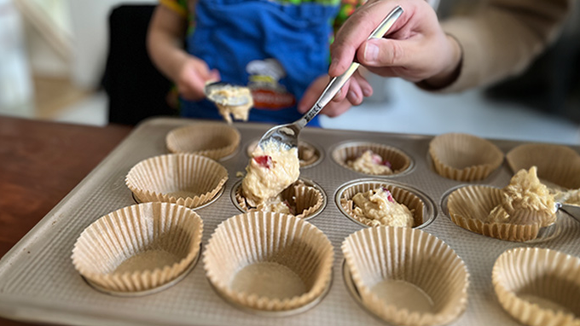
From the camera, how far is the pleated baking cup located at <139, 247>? 11.9in.
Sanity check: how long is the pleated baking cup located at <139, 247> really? 3.0in.
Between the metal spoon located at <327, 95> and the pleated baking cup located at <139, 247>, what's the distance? 5.8in.
